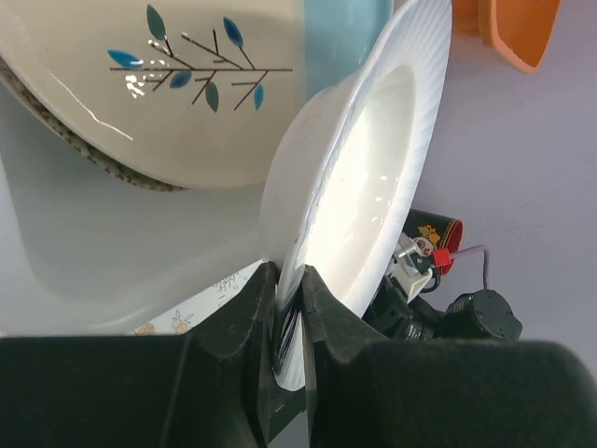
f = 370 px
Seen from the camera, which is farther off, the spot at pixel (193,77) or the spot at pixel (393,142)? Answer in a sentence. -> Checking the spot at pixel (193,77) against the spot at pixel (393,142), the farther from the camera turns out to be the spot at pixel (393,142).
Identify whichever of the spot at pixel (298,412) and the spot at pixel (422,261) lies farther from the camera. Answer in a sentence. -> Given the spot at pixel (298,412) and the spot at pixel (422,261), the farther one from the lens is the spot at pixel (298,412).
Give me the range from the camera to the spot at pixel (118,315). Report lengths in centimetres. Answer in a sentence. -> Looking through the camera, the spot at pixel (118,315) is about 14 centimeters away.
